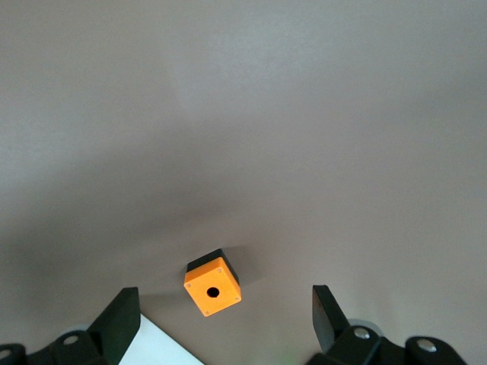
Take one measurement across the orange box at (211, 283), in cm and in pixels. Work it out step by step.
Physical span ≈ 9.7 cm
Edge pixels: (199, 259), (224, 308)
Apparent span = √((224 - 199)² + (308 - 259)²) = 55 px
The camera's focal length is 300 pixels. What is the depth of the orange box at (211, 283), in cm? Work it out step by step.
Depth = focal length × physical span / apparent span = 300 × 9.7 / 55 = 52.9 cm
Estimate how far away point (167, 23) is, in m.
0.432
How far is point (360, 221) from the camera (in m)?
0.556
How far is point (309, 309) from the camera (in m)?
0.605
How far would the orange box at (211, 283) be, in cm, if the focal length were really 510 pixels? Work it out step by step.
Depth = focal length × physical span / apparent span = 510 × 9.7 / 55 = 89.9 cm
